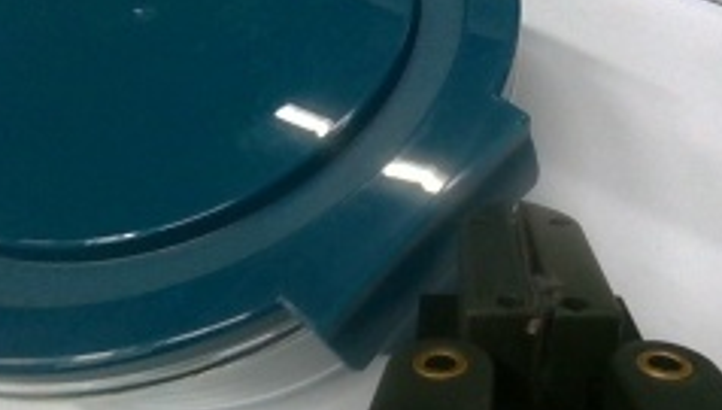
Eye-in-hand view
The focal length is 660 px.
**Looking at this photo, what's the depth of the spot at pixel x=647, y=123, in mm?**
185 mm

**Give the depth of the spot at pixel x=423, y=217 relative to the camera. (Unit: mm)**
92 mm

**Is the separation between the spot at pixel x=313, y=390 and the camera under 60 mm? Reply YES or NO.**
NO

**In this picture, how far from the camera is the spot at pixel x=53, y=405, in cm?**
17.3 cm

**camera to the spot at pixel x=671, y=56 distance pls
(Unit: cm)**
19.7 cm

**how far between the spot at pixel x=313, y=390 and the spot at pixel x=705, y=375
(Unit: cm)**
11.2 cm

